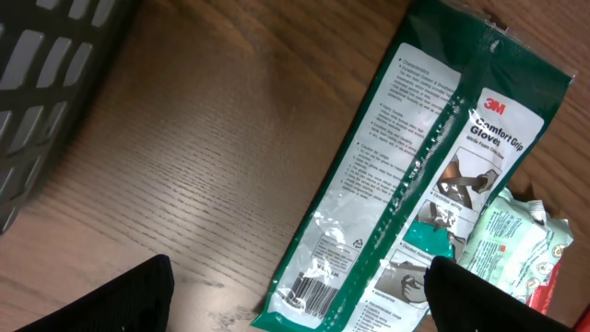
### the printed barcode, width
0.036 meters

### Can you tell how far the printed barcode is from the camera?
0.251 meters

